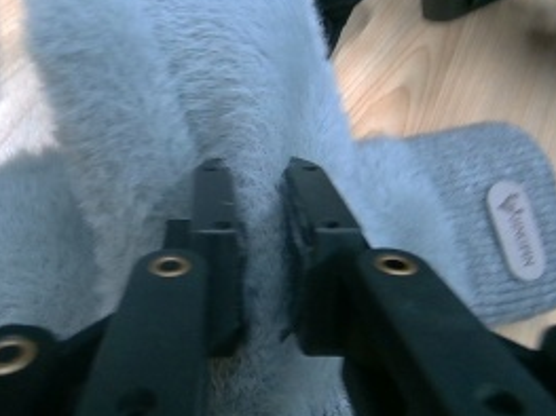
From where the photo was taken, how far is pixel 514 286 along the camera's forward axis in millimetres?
175

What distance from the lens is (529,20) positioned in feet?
1.079

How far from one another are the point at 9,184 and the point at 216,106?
0.286 feet

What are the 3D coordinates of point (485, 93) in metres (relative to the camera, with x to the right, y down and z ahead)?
(0.116, -0.065, 0.273)

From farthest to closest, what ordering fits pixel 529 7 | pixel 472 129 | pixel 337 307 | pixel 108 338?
pixel 529 7, pixel 472 129, pixel 337 307, pixel 108 338

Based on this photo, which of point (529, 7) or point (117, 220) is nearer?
point (117, 220)

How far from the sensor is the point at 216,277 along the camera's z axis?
0.081m

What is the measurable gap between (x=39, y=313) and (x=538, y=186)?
0.184 metres

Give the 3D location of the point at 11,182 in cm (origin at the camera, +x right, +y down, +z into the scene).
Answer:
(-9.3, -0.9, 15.0)

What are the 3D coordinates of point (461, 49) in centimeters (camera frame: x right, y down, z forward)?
(10.8, -9.4, 28.5)

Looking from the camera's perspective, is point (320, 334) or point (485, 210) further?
point (485, 210)

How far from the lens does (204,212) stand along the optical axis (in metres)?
0.090

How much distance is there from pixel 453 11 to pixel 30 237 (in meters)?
0.203

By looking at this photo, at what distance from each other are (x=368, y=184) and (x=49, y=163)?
11.5 centimetres

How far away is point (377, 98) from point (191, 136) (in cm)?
15.0

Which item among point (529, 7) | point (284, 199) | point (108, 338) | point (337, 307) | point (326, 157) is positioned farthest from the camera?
point (529, 7)

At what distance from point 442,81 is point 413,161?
108 millimetres

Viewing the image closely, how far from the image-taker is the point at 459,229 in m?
0.174

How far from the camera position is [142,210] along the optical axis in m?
0.116

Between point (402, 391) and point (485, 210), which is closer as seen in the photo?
point (402, 391)

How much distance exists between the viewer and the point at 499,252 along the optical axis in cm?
17.6

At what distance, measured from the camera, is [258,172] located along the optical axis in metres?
0.109

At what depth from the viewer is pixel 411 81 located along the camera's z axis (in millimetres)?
255
